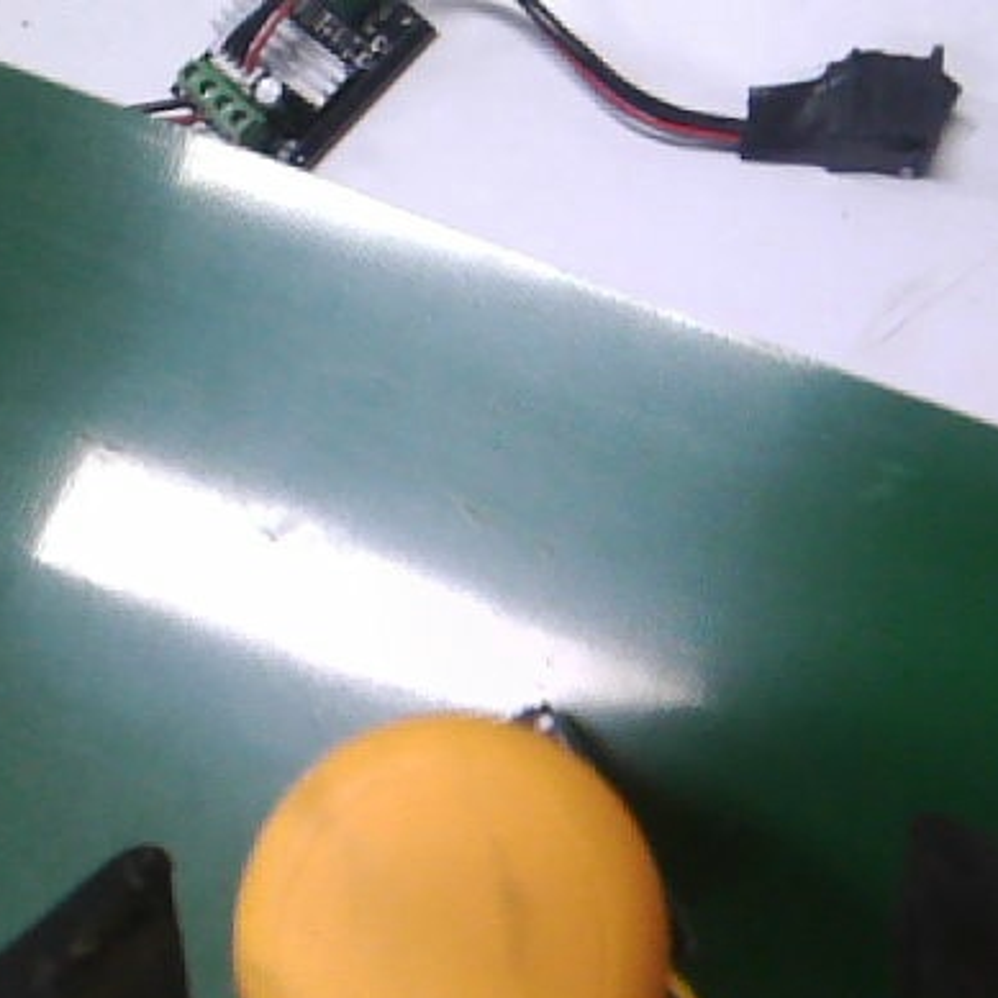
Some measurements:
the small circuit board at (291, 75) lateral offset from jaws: Left: 2 inches
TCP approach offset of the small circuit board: 8 inches
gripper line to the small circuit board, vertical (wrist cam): Up: 3 inches
